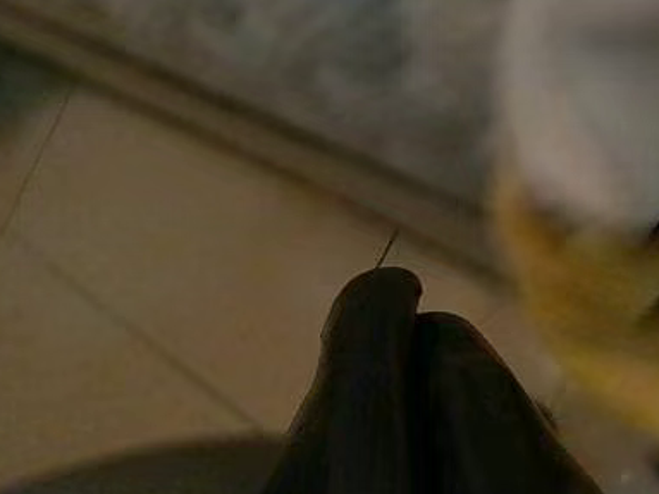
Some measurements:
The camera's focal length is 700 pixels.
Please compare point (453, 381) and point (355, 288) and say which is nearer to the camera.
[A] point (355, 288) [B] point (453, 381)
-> [B]
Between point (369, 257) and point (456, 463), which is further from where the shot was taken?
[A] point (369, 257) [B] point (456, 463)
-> [A]
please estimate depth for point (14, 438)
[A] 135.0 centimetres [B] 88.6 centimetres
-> [B]
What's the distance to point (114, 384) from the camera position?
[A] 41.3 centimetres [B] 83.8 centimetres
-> [B]
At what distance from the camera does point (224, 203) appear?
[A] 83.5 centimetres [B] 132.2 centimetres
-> [A]
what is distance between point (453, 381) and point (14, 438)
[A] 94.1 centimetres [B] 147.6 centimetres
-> [A]
